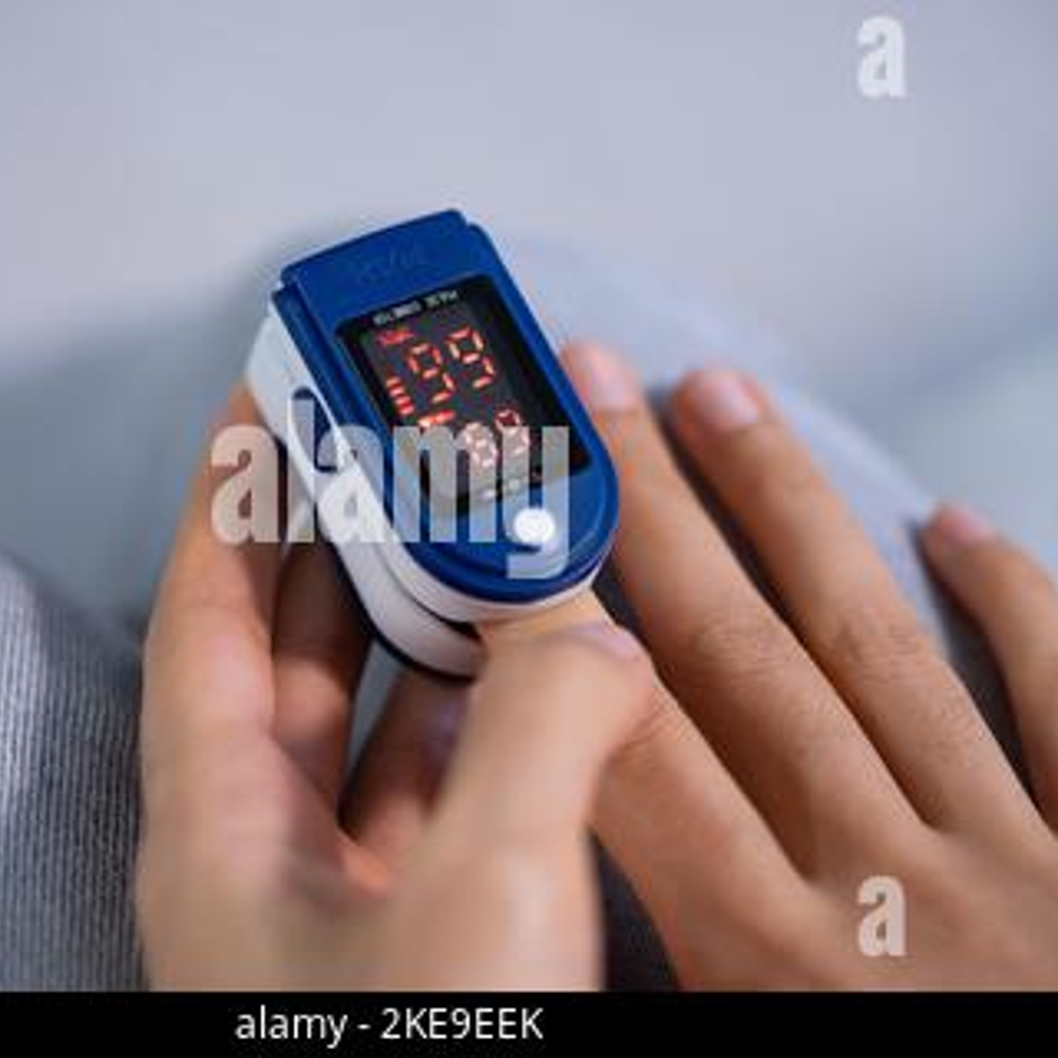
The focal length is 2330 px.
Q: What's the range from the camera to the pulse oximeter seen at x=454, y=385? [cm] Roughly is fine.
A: approximately 31 centimeters
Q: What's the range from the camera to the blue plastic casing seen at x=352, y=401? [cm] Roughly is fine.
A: approximately 31 centimeters
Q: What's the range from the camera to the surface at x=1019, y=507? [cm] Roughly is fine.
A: approximately 41 centimeters
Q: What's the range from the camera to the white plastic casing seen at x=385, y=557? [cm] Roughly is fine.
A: approximately 31 centimeters
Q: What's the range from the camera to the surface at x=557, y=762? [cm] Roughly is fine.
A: approximately 25 centimeters
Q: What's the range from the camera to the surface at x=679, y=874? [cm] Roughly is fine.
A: approximately 30 centimeters
